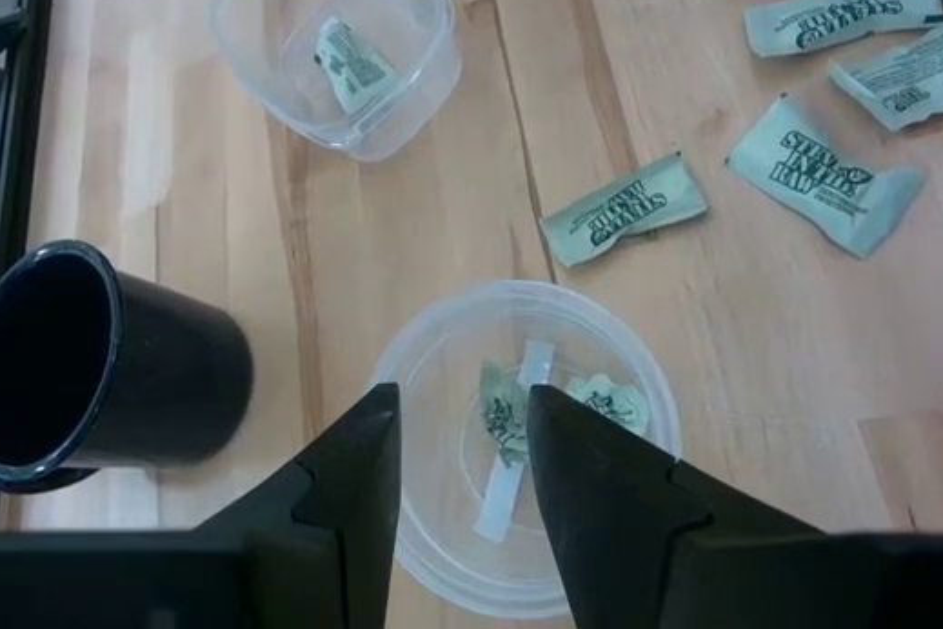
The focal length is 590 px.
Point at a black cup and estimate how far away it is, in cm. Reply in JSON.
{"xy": [106, 377], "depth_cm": 22.3}
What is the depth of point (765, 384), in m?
0.207
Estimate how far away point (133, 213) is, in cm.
37.7
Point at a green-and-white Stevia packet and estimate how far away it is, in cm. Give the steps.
Position in the image: (849, 199)
Edges: (756, 123), (898, 221)
Span in pixels = sqrt((898 - 756)**2 + (221 - 123)**2) = 173 px
Physical span ~ 5.9 cm
Distance = focal length * physical span / span in pixels = 590 * 5.9 / 173 = 20.1 cm
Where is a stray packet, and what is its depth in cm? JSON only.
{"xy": [796, 26], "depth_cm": 23.1}
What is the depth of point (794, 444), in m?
0.199
